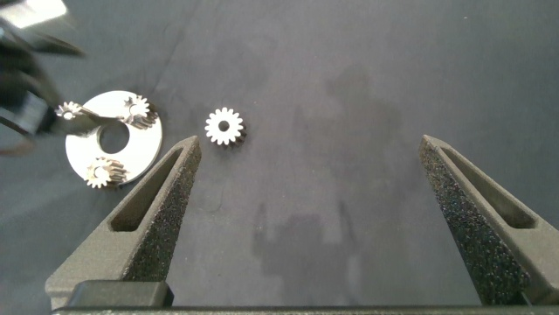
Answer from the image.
The silver gear near (141, 115) measures 45 mm across.
